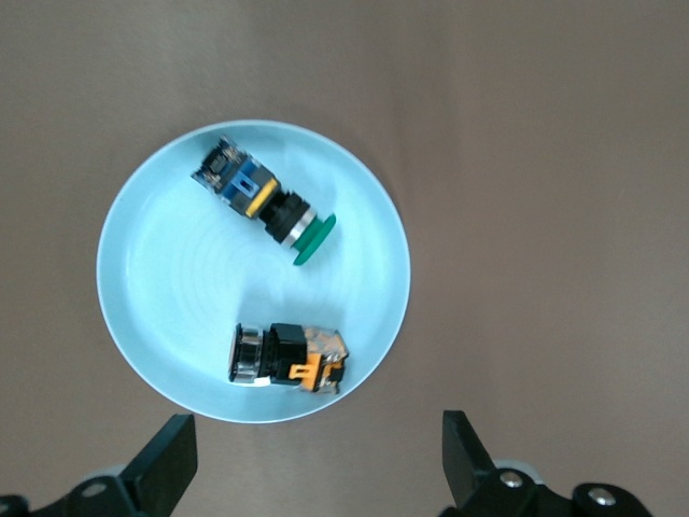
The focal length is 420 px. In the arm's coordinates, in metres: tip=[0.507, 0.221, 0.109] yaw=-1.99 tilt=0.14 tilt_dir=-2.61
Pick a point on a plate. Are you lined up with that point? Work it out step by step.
Plate: at (162, 269)
Spot straight below the gripper: (313, 343)
Gap right in the picture ≈ -0.092 m
Gap up in the picture ≈ 0.043 m
Picture right, in the arm's axes = (cos(yaw), sin(yaw)) = (cos(-1.99), sin(-1.99)) = (-0.407, -0.913)
Picture up, in the arm's axes = (-sin(yaw), cos(yaw)) = (0.913, -0.407)
Move = gap right * picture right + gap up * picture up = -0.092 * (-0.407, -0.913) + 0.043 * (0.913, -0.407) = (0.077, 0.066) m
Target = tip + move = (0.507, 0.221) + (0.077, 0.066) = (0.584, 0.287) m
Distance to move = sqrt(0.077^2 + 0.066^2) = 0.101 m
Lined up (within 0.02 m)? 0.101 >= 0.02, so no
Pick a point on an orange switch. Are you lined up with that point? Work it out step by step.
Orange switch: at (289, 359)
Spot straight below the gripper: (313, 343)
Gap right in the picture ≈ -0.015 m
Gap up in the picture ≈ -0.006 m
Picture right, in the arm's axes = (cos(yaw), sin(yaw)) = (cos(-1.99), sin(-1.99)) = (-0.407, -0.913)
Picture up, in the arm's axes = (-sin(yaw), cos(yaw)) = (0.913, -0.407)
Move = gap right * picture right + gap up * picture up = -0.015 * (-0.407, -0.913) + (-0.006) * (0.913, -0.407) = (0.001, 0.016) m
Target = tip + move = (0.507, 0.221) + (0.001, 0.016) = (0.508, 0.237) m
Distance to move = sqrt(0.001^2 + 0.016^2) = 0.016 m
Lined up (within 0.02 m)? 0.016 < 0.02, so yes
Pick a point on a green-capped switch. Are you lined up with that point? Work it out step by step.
Green-capped switch: at (264, 203)
Spot straight below the gripper: (313, 343)
Gap right in the picture ≈ -0.024 m
Gap up in the picture ≈ 0.084 m
Picture right, in the arm's axes = (cos(yaw), sin(yaw)) = (cos(-1.99), sin(-1.99)) = (-0.407, -0.913)
Picture up, in the arm's axes = (-sin(yaw), cos(yaw)) = (0.913, -0.407)
Move = gap right * picture right + gap up * picture up = -0.024 * (-0.407, -0.913) + 0.084 * (0.913, -0.407) = (0.086, -0.012) m
Target = tip + move = (0.507, 0.221) + (0.086, -0.012) = (0.593, 0.209) m
Distance to move = sqrt(0.086^2 + (-0.012)^2) = 0.087 m
Lined up (within 0.02 m)? 0.087 >= 0.02, so no
